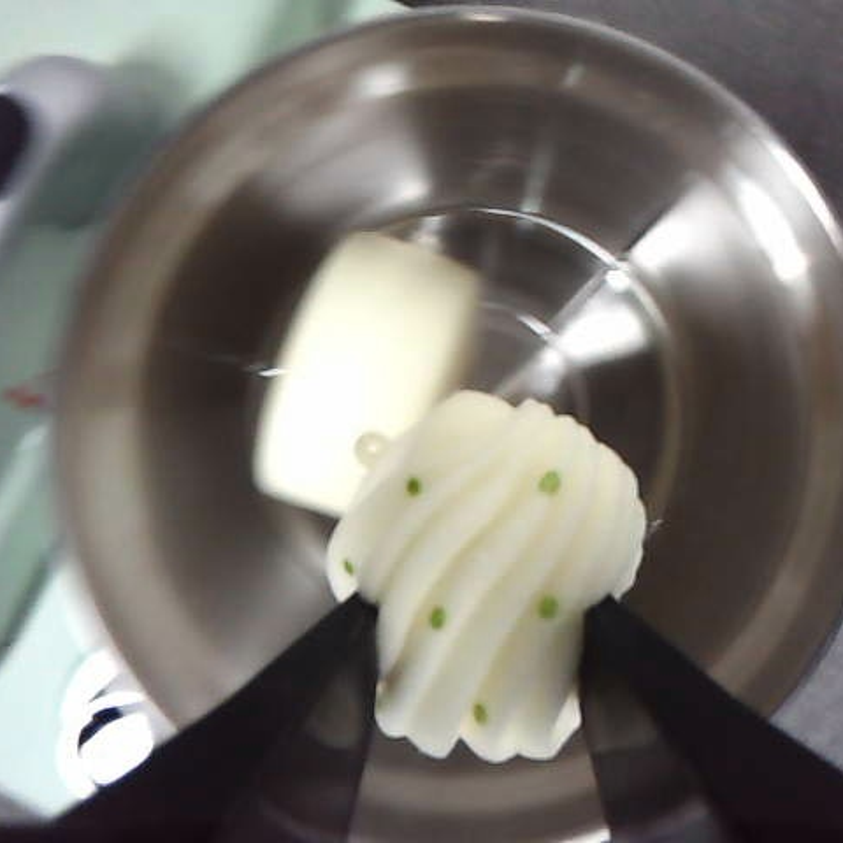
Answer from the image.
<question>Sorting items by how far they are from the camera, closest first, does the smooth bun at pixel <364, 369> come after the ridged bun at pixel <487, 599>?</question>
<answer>yes</answer>
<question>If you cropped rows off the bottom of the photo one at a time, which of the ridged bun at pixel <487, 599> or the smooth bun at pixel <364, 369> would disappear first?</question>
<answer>the ridged bun</answer>
